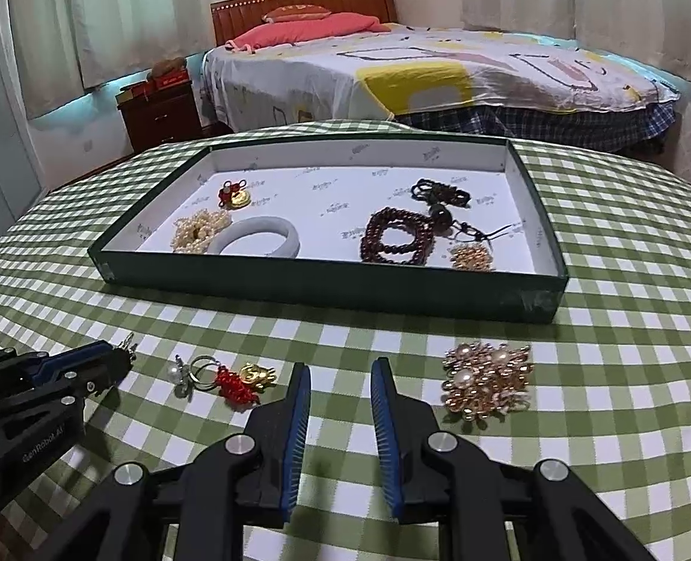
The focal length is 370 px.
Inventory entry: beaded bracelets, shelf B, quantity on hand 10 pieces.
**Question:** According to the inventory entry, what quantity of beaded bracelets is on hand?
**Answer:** The quantity on hand is 10 pieces.

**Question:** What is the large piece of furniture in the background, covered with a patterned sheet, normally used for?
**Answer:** Sleeping or resting

**Question:** Estimate depth: the bed at (440, 68). Answer in a sentence.
**Answer:** The distance from the camera to the bed at (440, 68) is 53.7 centimeters.

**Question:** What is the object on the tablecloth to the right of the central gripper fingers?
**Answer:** It is a gold-toned jewelry piece decorated with pearl-like beads.

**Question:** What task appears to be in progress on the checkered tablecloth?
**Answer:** Sorting jewelry with a robotic gripper

